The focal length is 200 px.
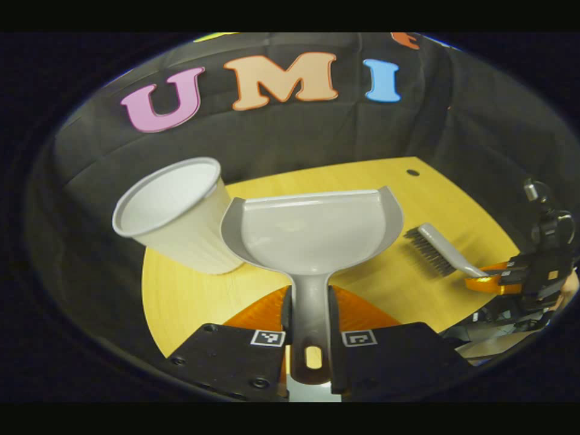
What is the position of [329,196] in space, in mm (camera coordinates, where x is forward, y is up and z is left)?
(216, 28, -45)

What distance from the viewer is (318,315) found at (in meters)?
0.109

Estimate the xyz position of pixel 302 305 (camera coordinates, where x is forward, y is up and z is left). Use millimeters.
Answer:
(116, -66, -7)

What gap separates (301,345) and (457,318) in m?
0.333

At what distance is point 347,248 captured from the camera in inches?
7.12

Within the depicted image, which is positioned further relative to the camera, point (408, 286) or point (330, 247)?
point (408, 286)

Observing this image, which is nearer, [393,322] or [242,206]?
[393,322]

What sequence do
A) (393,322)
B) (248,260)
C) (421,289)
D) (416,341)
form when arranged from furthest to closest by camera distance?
1. (421,289)
2. (248,260)
3. (393,322)
4. (416,341)

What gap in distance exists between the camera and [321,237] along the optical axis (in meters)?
0.196

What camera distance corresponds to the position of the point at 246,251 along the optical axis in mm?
190

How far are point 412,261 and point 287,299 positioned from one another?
32.3 cm

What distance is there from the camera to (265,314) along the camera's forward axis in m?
0.097

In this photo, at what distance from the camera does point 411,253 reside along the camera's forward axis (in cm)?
33.3

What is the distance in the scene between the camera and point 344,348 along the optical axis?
0.193ft

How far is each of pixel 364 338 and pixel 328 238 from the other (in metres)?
0.135

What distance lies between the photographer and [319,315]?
0.109m

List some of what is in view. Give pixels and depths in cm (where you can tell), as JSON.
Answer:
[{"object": "dustpan", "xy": [312, 232], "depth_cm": 20.1}, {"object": "bin", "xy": [178, 214]}]

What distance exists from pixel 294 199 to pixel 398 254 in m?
0.268
